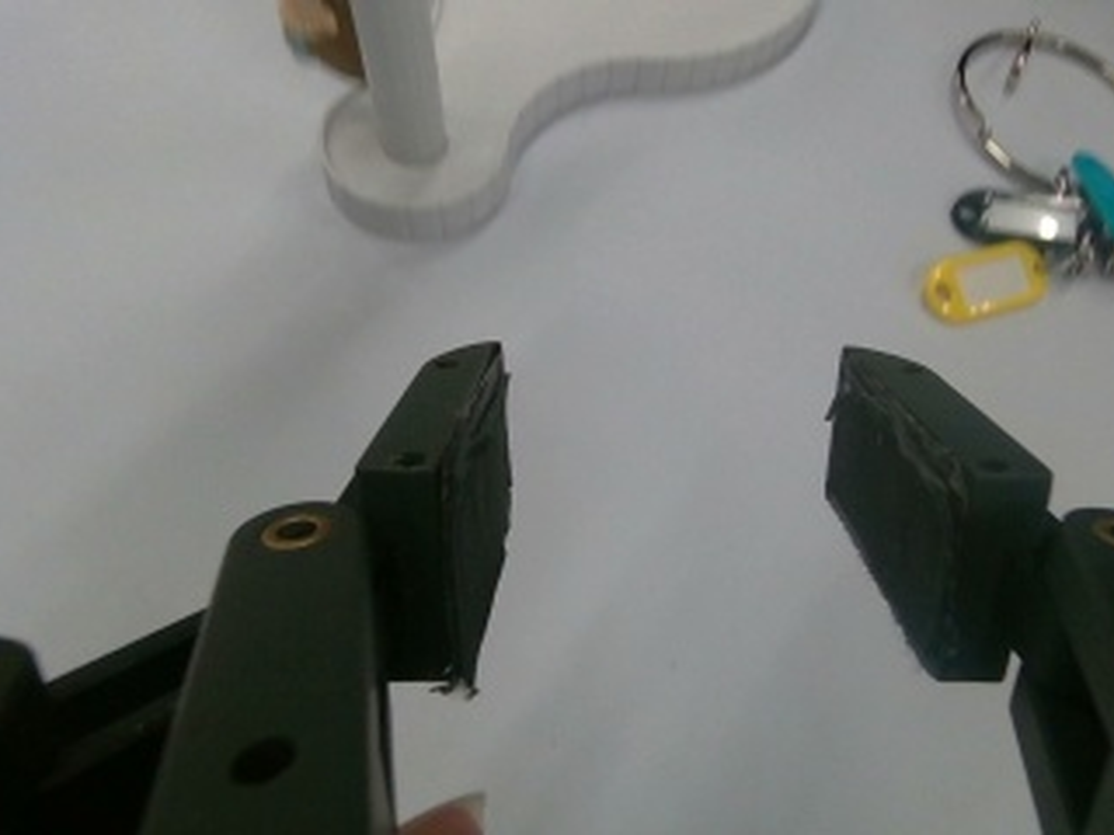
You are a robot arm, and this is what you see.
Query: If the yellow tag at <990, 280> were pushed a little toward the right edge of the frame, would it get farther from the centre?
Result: Yes
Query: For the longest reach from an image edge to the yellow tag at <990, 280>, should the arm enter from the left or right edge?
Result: Left
